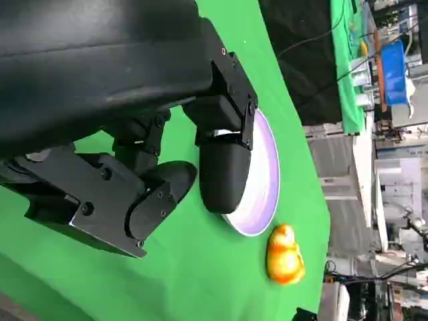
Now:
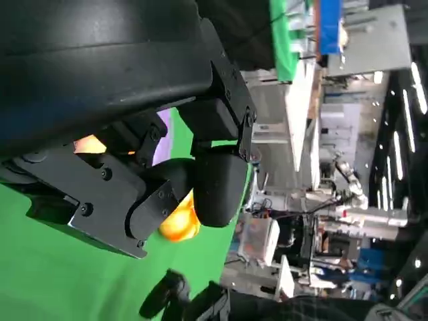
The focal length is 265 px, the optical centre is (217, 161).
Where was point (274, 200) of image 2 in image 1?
[338, 262]
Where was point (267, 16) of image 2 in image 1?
[333, 76]
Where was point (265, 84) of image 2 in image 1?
[331, 137]
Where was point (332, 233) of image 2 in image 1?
[413, 307]
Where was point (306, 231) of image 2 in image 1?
[380, 301]
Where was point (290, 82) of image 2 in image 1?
[357, 133]
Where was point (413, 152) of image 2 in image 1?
out of view
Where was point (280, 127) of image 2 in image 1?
[347, 180]
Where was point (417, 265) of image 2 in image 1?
out of view
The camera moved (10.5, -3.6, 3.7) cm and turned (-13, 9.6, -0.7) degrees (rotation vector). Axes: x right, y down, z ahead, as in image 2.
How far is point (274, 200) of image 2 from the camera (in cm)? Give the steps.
Same point in image 1: (338, 262)
Lens distortion: small
With the camera's turn undone = (338, 262) rotated by (13, -9.6, 0.7) degrees = (282, 195)
Shift in x = 282 − 274 = 8 px, too small to triangulate
Estimated depth ≈ 297.1 cm
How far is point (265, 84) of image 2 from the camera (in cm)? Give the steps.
Same point in image 1: (331, 137)
Lens distortion: small
With the camera's turn undone = (331, 137) rotated by (13, -9.6, 0.7) degrees = (286, 78)
Shift in x = 286 − 265 = 21 px
Pixels from centre = 286 − 217 = 69 px
Depth = (focal length × move right − pixels from centre × move ahead) / shift = (265 × 10.5 − 69 × 3.7) / 21 = (2782.5 − 255.3) / 21 = 2527.2 / 21 = 120.3 cm
